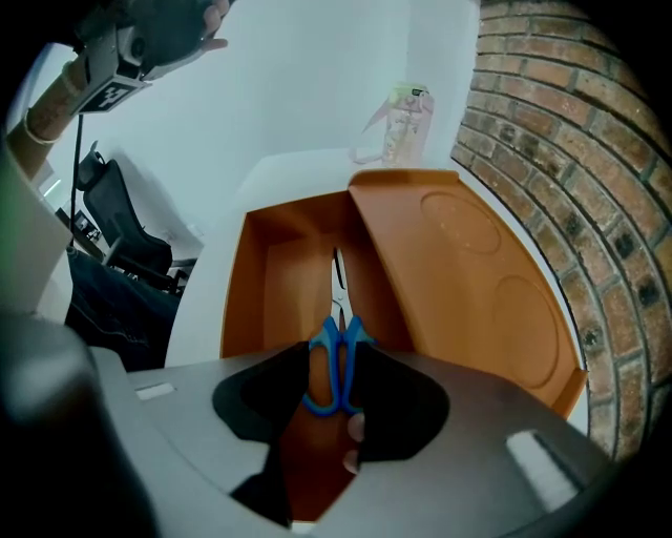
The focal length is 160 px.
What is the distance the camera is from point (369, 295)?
5.78 inches

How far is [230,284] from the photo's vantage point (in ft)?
0.331

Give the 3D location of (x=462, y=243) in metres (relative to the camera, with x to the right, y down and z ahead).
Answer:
(0.096, -0.016, 0.098)

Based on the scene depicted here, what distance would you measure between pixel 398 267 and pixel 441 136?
577 mm

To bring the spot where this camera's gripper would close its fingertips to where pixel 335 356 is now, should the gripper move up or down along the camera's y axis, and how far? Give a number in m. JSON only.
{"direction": "down", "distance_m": 0.020}

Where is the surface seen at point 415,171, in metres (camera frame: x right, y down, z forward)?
(0.083, -0.096, 0.138)

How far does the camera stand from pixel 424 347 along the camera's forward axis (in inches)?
2.51

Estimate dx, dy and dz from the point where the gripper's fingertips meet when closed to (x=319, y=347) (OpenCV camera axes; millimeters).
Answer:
(-6, 17, 18)

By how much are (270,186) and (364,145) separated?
322 millimetres

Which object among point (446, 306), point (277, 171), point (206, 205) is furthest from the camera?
point (206, 205)

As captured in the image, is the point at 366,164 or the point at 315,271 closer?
the point at 315,271

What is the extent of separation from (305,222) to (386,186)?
9.5 cm

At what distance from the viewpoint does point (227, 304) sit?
9.3 cm

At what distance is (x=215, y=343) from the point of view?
0.416 feet

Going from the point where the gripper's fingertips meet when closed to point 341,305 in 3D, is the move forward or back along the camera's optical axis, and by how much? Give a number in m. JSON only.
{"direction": "forward", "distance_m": 0.035}

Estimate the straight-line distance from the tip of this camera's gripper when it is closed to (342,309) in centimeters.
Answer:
3.8

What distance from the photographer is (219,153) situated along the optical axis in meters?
0.438

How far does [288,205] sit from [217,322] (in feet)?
0.471

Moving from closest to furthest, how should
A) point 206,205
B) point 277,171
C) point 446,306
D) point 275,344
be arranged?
point 446,306 < point 275,344 < point 277,171 < point 206,205

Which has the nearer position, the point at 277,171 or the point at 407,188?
the point at 407,188

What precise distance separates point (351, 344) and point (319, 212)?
0.132 metres

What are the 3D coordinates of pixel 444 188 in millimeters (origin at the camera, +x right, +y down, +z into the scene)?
(119, -82, 140)

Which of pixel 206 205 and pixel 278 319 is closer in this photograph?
pixel 278 319

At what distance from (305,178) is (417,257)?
291 millimetres

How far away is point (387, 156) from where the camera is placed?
11.62 inches

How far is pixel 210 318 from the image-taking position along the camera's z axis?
14.1cm

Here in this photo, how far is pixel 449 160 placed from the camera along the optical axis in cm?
38.8
